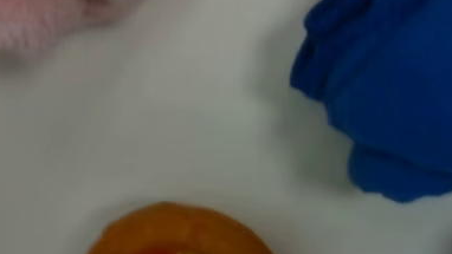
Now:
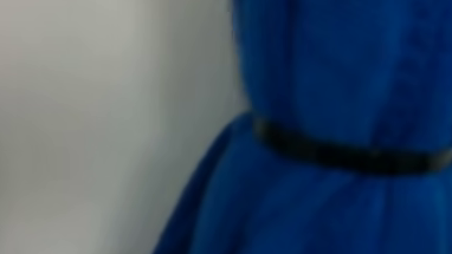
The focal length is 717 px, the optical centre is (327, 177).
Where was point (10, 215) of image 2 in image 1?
out of view
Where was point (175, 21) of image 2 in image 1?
out of view
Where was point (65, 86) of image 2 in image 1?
out of view
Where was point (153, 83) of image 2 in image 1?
out of view
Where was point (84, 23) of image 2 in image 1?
out of view
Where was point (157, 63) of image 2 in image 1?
out of view
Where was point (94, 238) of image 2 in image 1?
out of view
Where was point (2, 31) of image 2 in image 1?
out of view
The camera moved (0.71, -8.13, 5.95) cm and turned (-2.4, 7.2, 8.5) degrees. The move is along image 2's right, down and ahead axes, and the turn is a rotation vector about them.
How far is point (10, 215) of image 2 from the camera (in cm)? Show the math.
Same point in image 1: out of view, so can't triangulate
Estimated depth ≈ 17.6 cm
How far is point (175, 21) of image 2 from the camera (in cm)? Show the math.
Same point in image 1: out of view, so can't triangulate
Estimated depth ≈ 16.6 cm
